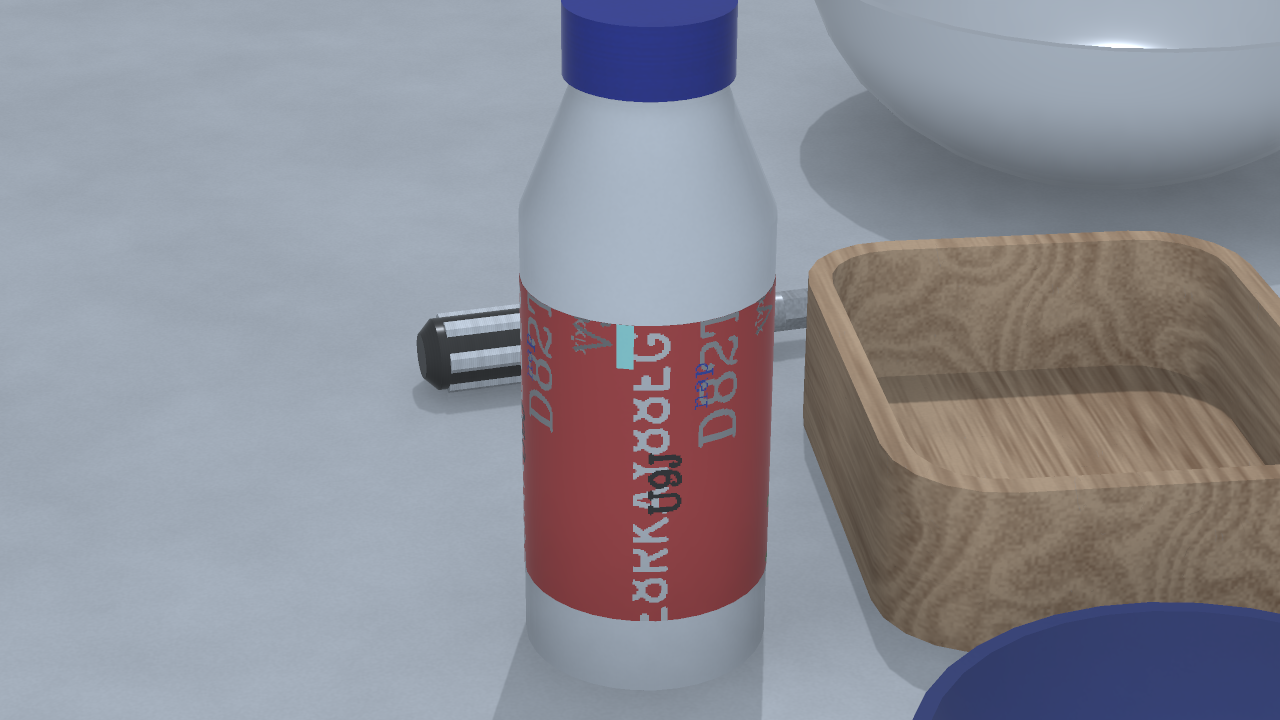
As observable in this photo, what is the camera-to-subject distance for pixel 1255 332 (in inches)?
20.05

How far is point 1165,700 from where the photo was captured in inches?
16.40

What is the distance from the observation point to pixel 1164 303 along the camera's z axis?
542 millimetres

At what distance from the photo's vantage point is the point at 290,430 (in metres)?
0.526

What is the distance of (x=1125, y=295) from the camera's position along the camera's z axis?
0.543 meters

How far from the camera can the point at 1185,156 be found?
2.028 feet

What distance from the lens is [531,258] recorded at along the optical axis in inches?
16.15

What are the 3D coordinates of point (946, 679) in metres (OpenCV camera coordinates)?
(0.052, 0.054, 0.401)

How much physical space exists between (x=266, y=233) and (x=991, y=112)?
0.631ft

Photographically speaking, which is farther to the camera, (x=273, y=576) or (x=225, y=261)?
(x=225, y=261)

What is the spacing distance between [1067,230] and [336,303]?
0.195 meters

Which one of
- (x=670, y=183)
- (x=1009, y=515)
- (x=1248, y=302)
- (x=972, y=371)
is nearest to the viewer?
(x=670, y=183)

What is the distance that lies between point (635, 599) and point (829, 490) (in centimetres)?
8.7

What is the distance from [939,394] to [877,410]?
0.079 m

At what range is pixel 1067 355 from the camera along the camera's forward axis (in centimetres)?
54.8

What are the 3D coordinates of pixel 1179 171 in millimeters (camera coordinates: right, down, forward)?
(143, -50, 628)

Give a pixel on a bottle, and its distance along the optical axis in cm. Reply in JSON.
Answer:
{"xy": [646, 353], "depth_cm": 40.5}

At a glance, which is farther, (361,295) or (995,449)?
(361,295)
